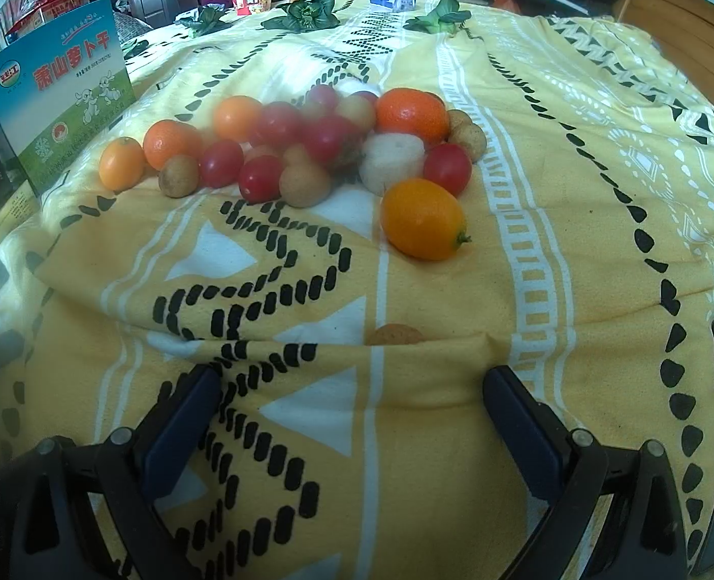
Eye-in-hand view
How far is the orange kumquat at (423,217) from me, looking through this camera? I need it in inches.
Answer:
4.5 in
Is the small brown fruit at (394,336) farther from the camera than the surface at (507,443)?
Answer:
yes
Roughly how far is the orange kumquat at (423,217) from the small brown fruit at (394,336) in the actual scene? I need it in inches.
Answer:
1.8 in
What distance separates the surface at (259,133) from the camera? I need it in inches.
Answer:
6.0 in
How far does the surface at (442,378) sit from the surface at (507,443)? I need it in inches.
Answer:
1.2 in
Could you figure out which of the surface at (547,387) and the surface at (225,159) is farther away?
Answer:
the surface at (225,159)
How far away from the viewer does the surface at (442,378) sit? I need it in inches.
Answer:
3.6 in
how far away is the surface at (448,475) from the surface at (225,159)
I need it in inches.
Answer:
6.9 in
